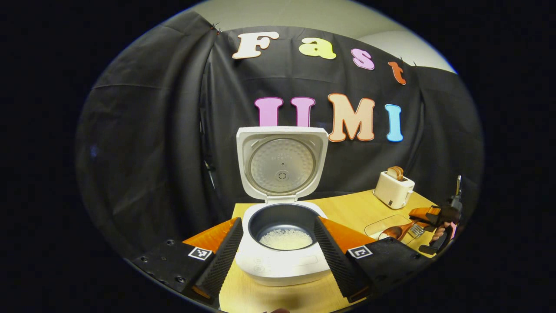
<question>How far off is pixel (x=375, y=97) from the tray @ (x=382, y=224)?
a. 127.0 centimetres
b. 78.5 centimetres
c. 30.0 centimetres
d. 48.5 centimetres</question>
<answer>b.</answer>
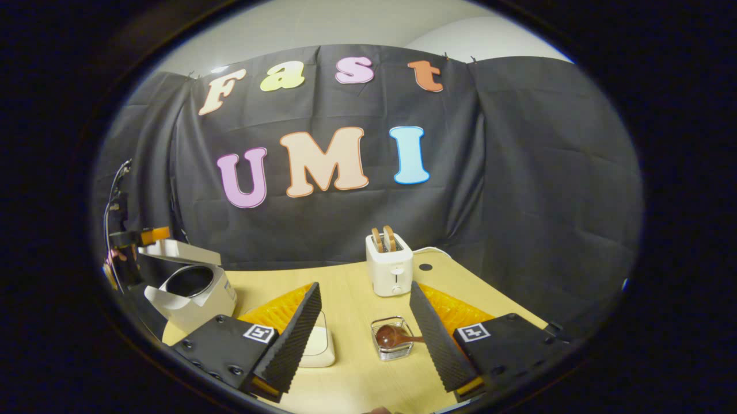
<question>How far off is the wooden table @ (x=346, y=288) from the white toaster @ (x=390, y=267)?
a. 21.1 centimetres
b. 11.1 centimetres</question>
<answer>a.</answer>
